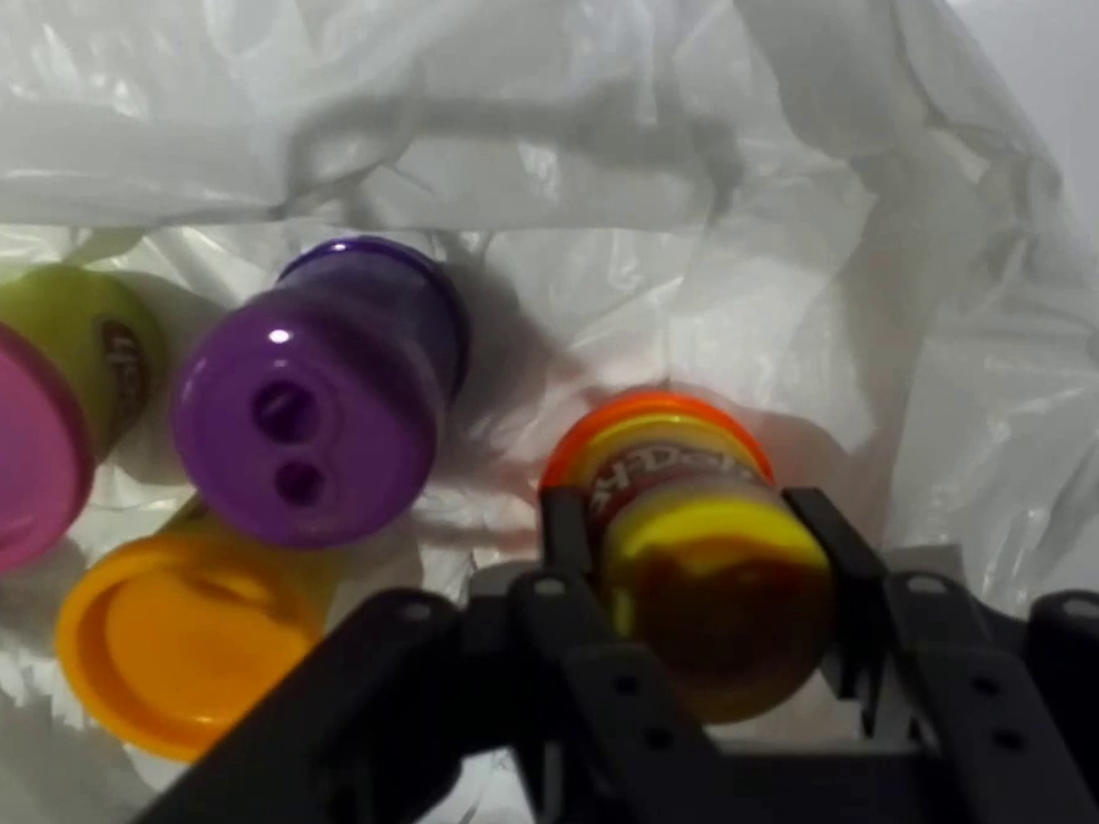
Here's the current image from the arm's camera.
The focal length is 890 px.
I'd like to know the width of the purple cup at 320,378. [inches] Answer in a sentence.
The breadth of the purple cup at 320,378 is about 1.6in.
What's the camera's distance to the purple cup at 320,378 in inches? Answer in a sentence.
Seen from the camera, the purple cup at 320,378 lies at a depth of 5.6in.
